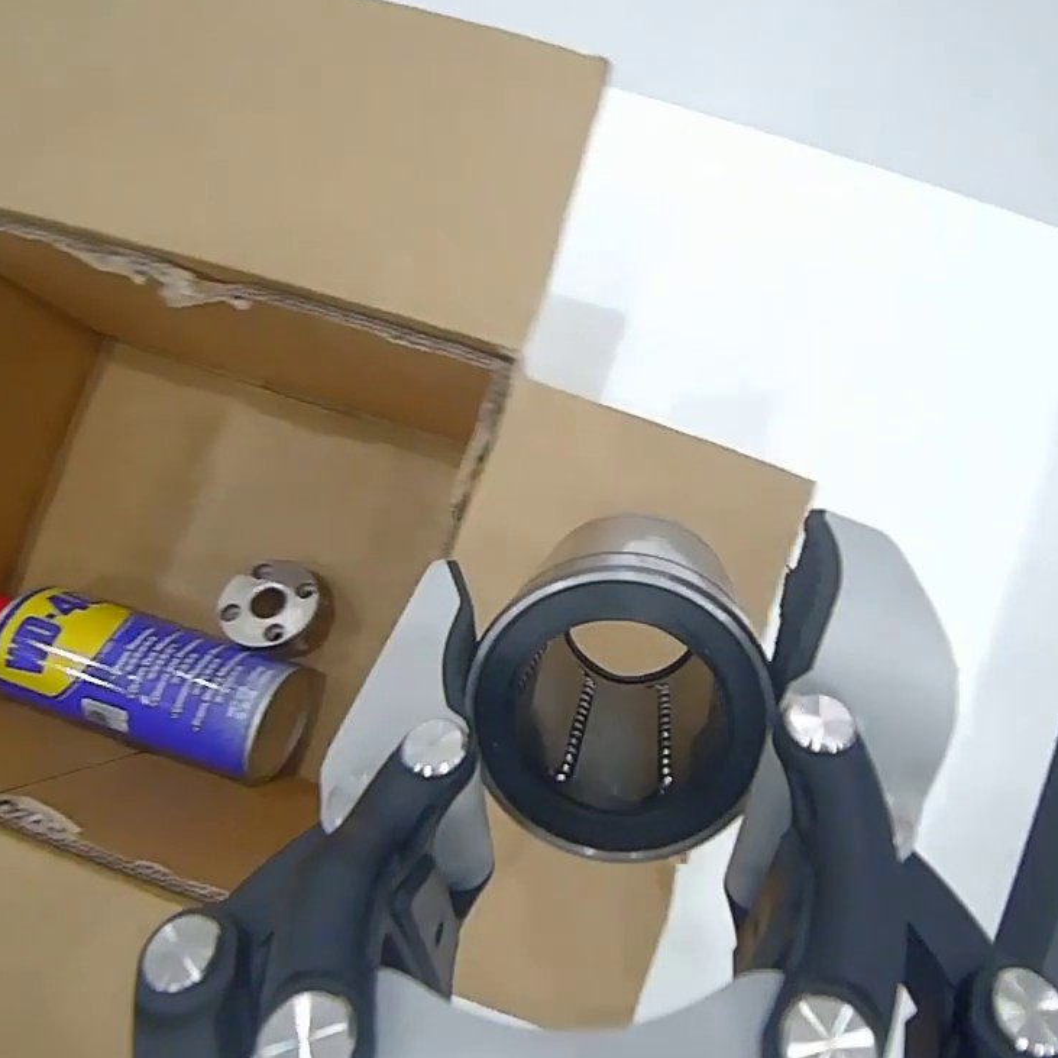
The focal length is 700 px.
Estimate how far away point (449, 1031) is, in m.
0.061
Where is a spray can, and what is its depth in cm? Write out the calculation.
Location: (188, 695)
Endpoints: (110, 732), (150, 615)
Apparent size = sqrt((150 - 110)^2 + (732 - 615)^2) = 124 px
True size: about 6.2 cm
Depth = focal length * true size / apparent size = 700 * 6.2 / 124 = 35.0 cm
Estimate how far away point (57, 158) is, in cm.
26.9
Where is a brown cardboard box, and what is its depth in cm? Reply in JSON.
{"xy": [188, 287], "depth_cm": 28.0}
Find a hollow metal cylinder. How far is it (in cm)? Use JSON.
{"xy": [599, 770], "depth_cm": 12.1}
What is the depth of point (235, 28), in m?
0.265
